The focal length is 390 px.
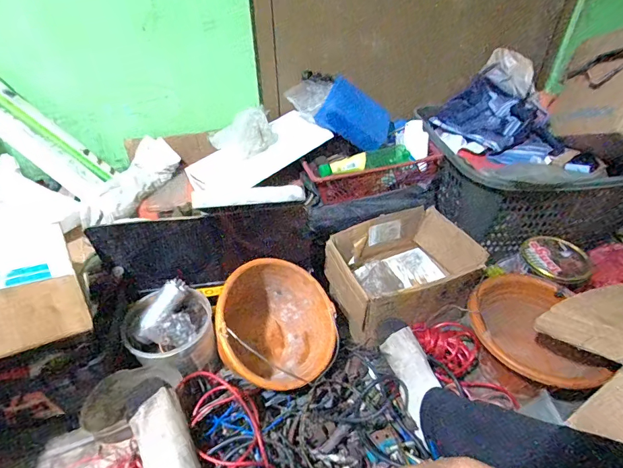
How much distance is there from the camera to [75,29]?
858 millimetres

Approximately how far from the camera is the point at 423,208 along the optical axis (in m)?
0.953

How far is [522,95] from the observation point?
1.036 metres

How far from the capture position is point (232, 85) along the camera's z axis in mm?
960

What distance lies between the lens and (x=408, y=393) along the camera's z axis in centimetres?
71.7

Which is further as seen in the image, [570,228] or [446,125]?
[446,125]

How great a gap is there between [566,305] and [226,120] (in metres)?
0.880

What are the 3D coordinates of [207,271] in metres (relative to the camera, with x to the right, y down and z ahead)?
(-0.219, 0.079, 0.813)

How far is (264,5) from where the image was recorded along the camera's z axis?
2.938ft

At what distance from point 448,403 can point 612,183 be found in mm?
619

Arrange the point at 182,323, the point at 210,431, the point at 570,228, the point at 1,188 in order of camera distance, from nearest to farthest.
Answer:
the point at 210,431 → the point at 182,323 → the point at 1,188 → the point at 570,228

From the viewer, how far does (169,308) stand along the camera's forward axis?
0.767 m

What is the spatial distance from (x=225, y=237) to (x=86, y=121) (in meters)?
0.489

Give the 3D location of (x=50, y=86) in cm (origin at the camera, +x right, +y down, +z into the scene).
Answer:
(-60.5, -34.1, 89.4)

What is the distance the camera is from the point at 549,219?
0.926 meters

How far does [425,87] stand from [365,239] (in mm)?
532

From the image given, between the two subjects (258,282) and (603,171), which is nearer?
(258,282)

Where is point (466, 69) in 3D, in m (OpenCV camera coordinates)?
(0.437, -0.465, 1.088)

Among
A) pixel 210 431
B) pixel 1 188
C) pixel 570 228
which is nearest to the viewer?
pixel 210 431

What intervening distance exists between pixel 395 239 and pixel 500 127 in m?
0.442

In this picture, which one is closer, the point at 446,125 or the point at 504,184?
the point at 504,184

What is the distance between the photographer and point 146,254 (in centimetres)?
77.0

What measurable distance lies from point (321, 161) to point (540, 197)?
52.5 centimetres
